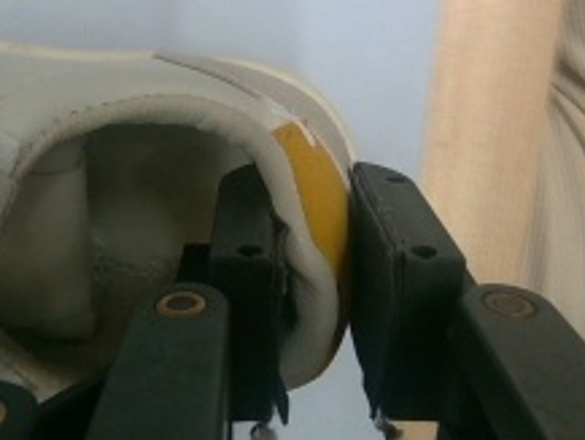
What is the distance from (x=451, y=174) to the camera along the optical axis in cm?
18.8

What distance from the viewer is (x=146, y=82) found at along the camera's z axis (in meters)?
0.082

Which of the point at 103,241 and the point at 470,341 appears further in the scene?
the point at 103,241

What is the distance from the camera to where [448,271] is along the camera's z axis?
78mm

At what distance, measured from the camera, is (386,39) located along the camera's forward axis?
0.155 m

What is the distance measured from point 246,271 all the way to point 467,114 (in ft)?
0.416

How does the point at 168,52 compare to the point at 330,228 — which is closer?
the point at 330,228

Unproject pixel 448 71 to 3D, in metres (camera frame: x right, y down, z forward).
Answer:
(0.047, -0.045, 0.178)

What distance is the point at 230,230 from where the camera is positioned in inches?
3.38

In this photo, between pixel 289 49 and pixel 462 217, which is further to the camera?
pixel 462 217

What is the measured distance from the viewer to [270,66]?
154 millimetres

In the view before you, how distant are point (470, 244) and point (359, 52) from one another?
0.254 ft

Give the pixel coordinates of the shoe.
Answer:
(22, 222)

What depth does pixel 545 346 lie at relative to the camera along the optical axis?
6.7 centimetres

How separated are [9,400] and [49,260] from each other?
0.044 meters

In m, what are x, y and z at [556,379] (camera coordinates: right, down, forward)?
(0.027, 0.016, 0.062)

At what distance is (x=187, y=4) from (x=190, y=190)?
4.9cm

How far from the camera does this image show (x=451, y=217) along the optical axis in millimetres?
191
